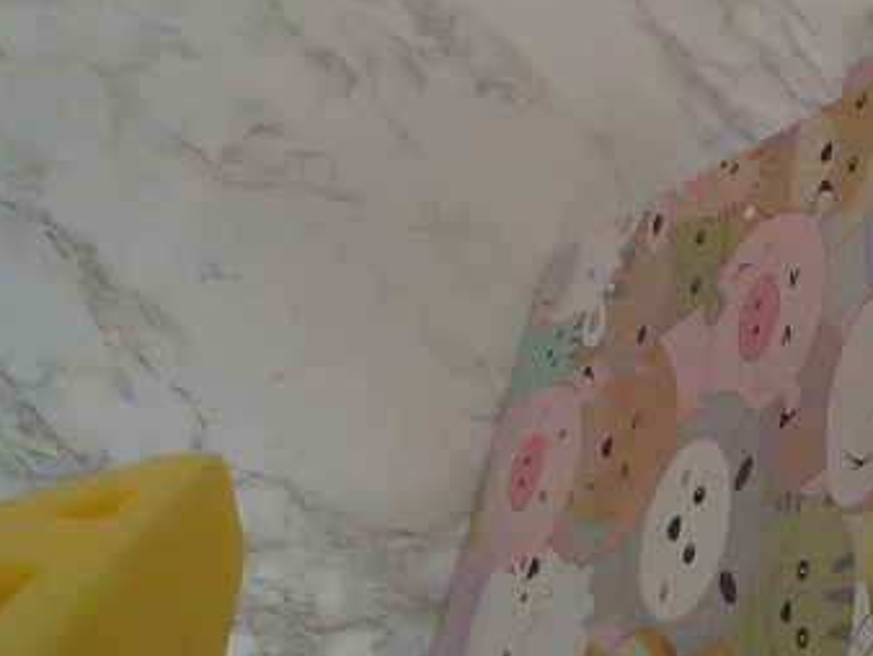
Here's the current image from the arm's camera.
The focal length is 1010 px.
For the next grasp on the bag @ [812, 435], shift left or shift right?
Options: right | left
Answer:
right
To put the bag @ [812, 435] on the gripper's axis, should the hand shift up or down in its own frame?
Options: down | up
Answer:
down
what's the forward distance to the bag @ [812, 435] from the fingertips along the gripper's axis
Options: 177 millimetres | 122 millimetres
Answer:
122 millimetres
